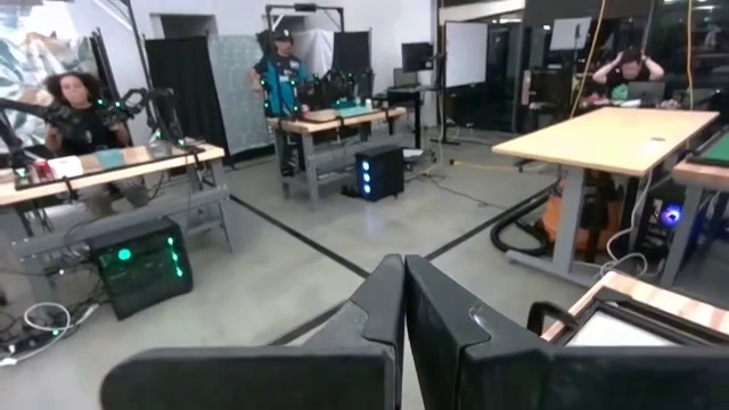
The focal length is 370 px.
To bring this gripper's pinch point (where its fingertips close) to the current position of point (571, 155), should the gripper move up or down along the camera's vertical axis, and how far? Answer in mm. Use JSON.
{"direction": "up", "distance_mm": 295}

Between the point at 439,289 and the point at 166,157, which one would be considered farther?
the point at 166,157

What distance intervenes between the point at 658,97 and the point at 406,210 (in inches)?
97.82

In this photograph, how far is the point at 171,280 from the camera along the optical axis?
2.50 m

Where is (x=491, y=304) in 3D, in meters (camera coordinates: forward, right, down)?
(2.214, 0.742, 0.577)

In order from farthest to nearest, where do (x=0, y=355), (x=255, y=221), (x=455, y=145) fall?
(x=455, y=145)
(x=255, y=221)
(x=0, y=355)

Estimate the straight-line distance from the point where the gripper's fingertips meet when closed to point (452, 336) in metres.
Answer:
0.05

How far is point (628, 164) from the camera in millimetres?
1686

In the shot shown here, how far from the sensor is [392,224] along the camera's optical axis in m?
3.42

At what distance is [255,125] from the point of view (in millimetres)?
5065

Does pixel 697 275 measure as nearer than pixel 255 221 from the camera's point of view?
Yes

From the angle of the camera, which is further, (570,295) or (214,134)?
(214,134)

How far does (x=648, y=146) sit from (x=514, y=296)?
1.10 meters

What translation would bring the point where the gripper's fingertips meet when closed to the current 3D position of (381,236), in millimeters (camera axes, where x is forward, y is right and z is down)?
(3118, 101, 220)

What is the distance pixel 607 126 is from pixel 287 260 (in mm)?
2478

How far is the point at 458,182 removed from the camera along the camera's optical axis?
4375mm

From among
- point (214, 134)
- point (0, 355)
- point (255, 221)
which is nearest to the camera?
point (0, 355)

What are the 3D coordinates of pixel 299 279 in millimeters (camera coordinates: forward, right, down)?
(2653, -498, 508)

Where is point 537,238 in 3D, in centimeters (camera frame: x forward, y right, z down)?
(290.7, 133.6, 23.5)

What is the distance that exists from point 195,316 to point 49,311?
0.94 meters

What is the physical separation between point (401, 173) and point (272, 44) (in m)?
1.85

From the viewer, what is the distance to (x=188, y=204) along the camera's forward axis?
2619mm

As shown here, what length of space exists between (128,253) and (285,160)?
1.97 metres

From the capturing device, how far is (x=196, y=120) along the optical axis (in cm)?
440.5

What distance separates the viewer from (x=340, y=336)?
62mm

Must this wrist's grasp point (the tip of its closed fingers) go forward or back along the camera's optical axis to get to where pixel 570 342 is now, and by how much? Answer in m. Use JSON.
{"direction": "forward", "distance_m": 0.620}

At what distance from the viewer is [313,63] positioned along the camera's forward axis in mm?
4310
